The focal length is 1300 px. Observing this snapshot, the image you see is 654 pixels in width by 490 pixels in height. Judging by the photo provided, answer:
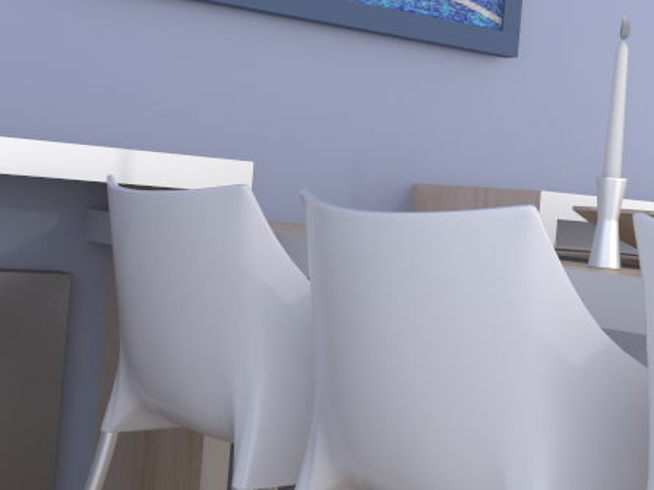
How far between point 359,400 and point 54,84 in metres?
1.42

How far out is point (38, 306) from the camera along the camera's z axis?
105 inches

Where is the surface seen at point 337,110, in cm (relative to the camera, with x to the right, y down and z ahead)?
(3, -33, 314)

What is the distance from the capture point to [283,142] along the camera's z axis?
306cm

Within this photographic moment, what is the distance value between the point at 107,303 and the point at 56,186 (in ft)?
0.91

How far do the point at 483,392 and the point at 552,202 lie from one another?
1.60 m

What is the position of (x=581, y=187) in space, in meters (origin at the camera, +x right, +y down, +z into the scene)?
(0.72, -0.16, 3.64)

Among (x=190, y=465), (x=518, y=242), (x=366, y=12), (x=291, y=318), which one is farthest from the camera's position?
(x=366, y=12)

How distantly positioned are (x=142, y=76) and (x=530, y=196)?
2.98 feet

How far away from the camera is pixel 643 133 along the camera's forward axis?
12.4 ft

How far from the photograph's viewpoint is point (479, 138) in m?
3.41

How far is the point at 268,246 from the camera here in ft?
6.04

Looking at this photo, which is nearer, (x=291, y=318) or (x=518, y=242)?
(x=518, y=242)

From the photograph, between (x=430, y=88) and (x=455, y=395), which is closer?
(x=455, y=395)

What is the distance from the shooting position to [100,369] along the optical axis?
2839 mm

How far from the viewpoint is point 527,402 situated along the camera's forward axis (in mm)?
1382

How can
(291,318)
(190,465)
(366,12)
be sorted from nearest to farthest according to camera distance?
(291,318) < (190,465) < (366,12)

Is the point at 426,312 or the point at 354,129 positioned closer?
the point at 426,312

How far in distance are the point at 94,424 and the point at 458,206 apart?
1.00 meters

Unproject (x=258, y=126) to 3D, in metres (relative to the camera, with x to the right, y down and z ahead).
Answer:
(-0.16, -0.28, 3.02)

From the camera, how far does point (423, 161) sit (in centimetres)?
331

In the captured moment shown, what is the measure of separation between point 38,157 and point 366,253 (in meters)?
0.93

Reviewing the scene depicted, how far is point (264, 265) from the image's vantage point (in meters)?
1.84
